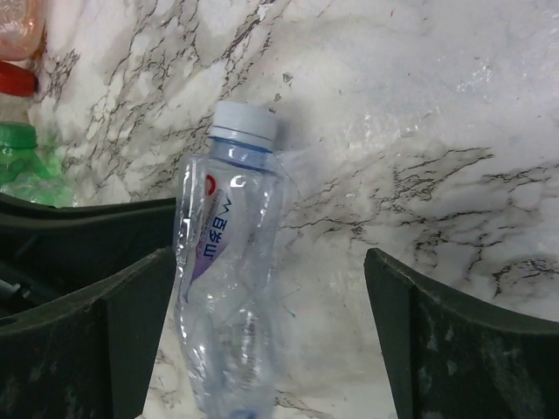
Where does the blue-labelled bottle sit, left or right, with respect to the gripper?
Left.
How far forward is the blue-labelled bottle, measured from the fingertips along where the gripper points in metres?
0.030 metres.
